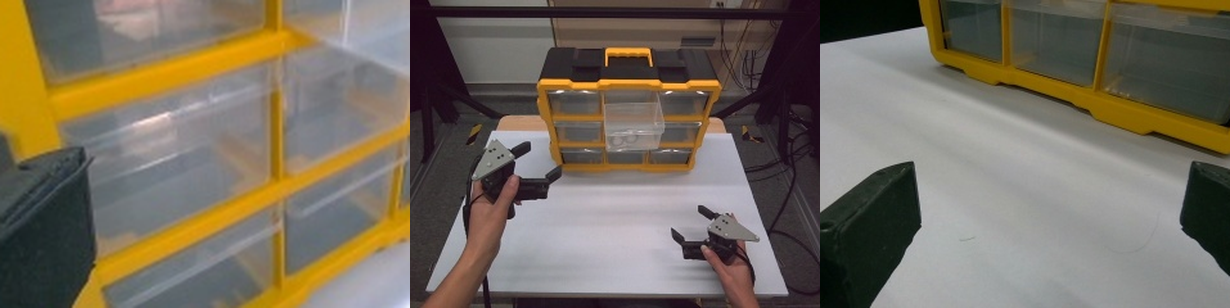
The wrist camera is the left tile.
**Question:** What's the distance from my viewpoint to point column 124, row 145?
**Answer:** That's 9.6 in.

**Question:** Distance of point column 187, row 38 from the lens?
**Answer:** About 9.4 in.

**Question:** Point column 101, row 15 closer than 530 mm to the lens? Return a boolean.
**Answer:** True

